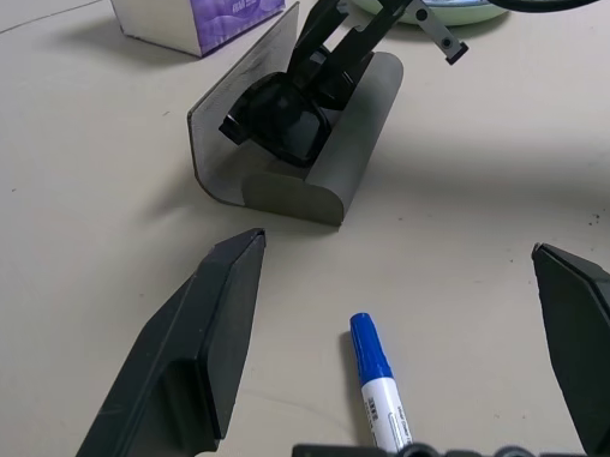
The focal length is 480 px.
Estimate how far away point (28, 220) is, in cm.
26.1
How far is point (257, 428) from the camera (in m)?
0.189
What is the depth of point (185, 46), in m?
0.384
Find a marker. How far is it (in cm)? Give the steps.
Pixel: (386, 413)
Edge pixels: (362, 387), (393, 378)
Apparent span = √((393 − 362)² + (387 − 378)²) = 32 px
Physical span ≈ 1.3 cm
Depth = focal length × physical span / apparent span = 480 × 1.3 / 32 = 19.5 cm
